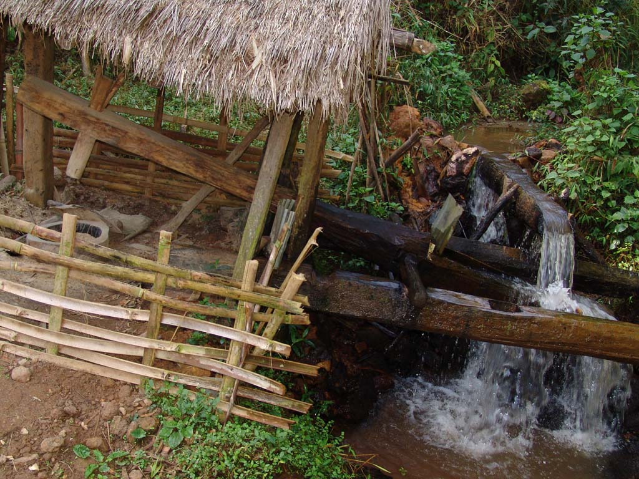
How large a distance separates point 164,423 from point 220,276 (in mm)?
1049

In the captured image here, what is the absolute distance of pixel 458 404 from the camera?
5.57 meters

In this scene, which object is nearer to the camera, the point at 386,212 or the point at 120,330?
the point at 120,330

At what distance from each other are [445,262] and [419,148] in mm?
2937

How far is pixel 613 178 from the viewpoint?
6.41 meters

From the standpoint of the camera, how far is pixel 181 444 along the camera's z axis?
141 inches

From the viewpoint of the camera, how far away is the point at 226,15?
405 centimetres

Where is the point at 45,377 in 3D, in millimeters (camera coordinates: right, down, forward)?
(-1912, 966, 3795)

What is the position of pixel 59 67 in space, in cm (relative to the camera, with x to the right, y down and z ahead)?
(-465, -309, 971)

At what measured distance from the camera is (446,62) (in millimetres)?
10398

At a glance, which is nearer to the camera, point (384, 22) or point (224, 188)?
point (384, 22)

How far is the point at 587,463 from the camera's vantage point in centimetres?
504

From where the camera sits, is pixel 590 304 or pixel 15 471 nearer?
pixel 15 471

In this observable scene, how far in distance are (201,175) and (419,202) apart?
3.29m

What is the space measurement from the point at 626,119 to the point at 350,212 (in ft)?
11.8

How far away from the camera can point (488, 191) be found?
687 centimetres

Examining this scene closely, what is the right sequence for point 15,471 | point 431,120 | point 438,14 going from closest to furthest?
1. point 15,471
2. point 431,120
3. point 438,14

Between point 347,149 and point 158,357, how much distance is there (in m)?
4.77

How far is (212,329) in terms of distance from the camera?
12.1ft

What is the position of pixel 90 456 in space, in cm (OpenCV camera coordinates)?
(-144, 136, 341)

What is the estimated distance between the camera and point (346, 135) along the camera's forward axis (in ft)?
27.0

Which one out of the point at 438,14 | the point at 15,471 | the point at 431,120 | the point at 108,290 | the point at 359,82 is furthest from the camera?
the point at 438,14

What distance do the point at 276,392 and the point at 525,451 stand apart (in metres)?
2.76
